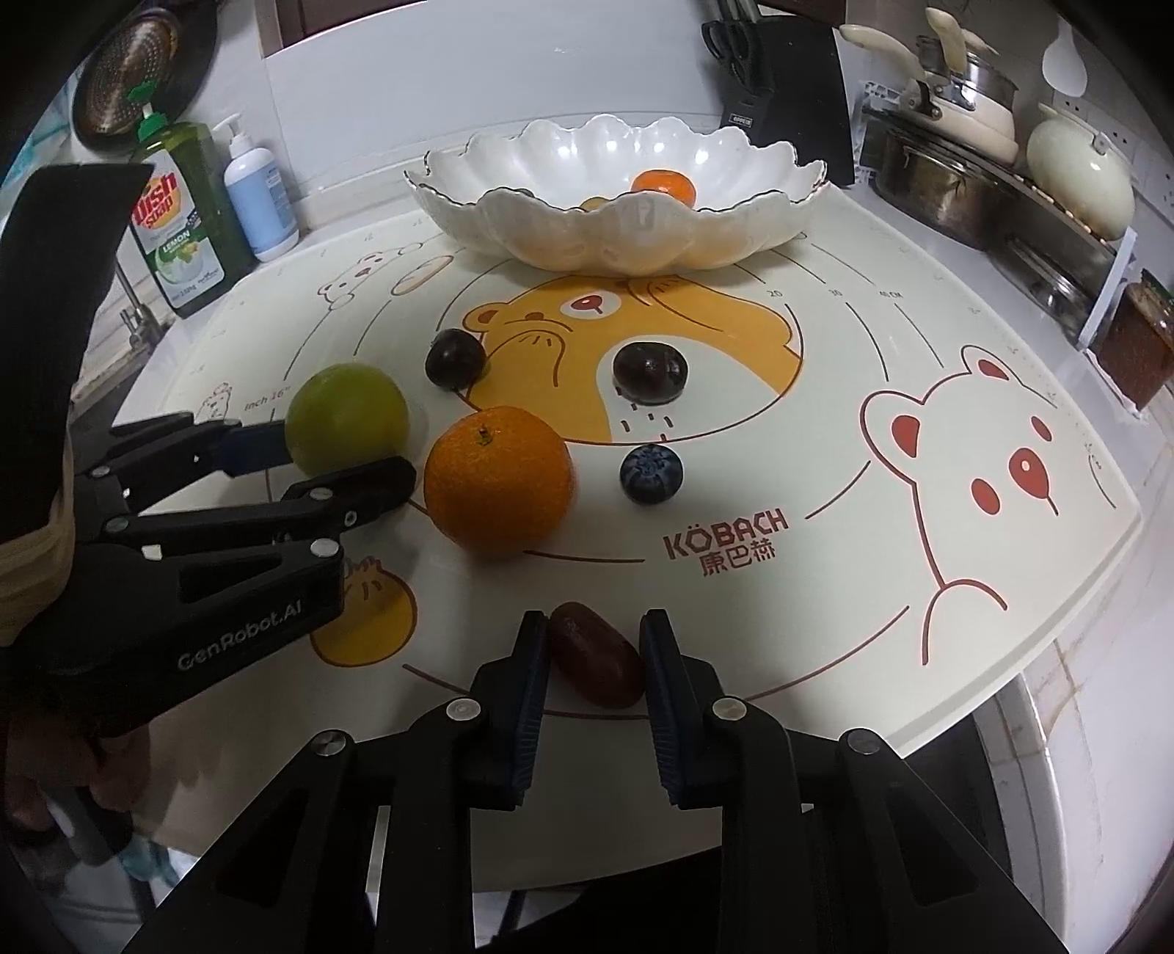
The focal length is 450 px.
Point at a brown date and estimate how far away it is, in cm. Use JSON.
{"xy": [593, 652], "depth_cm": 10.9}
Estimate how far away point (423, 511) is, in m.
0.157
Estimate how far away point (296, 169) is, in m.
0.323
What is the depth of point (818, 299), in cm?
23.3
